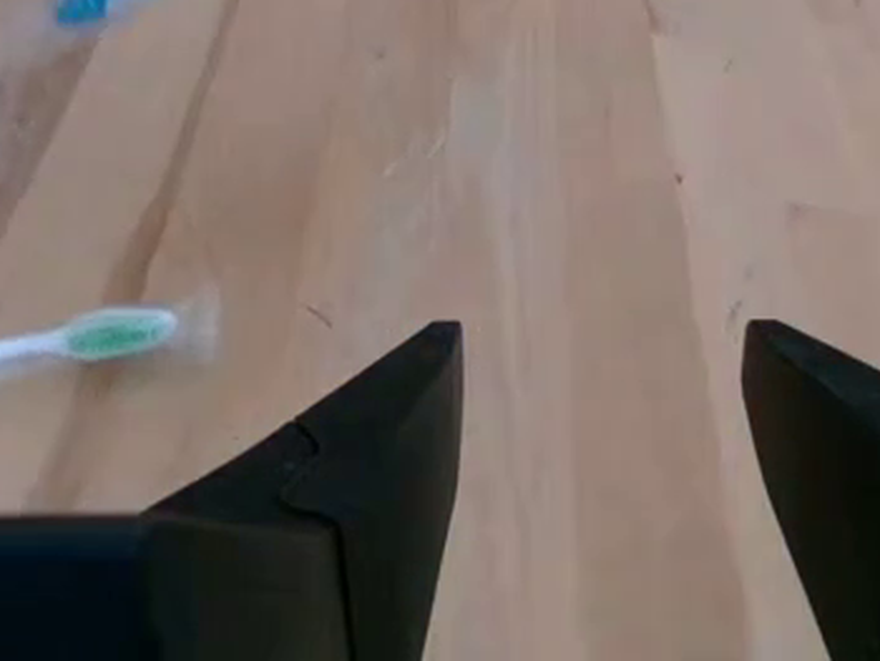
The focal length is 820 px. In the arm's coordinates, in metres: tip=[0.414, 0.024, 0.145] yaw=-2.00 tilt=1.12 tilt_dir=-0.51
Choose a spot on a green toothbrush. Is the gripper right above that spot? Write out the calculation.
Green toothbrush: pixel (126, 330)
Going straight down, the gripper lands at: (469, 646)
Error right in the picture: about -0.107 m
Error up in the picture: about 0.072 m
Picture right, in the arm's axes = (cos(yaw), sin(yaw)) = (cos(-2.00), sin(-2.00)) = (-0.416, -0.909)
Picture up, in the arm's axes = (-sin(yaw), cos(yaw)) = (0.909, -0.416)
Move = error right * picture right + error up * picture up = -0.107 * (-0.416, -0.909) + 0.072 * (0.909, -0.416) = (0.110, 0.067) m
New position = tip + move = (0.414, 0.024) + (0.110, 0.067) = (0.524, 0.091) m
Distance to move = sqrt(0.110^2 + 0.067^2) = 0.129 m
Lined up (within 0.02 m)? 0.129 >= 0.02, so no
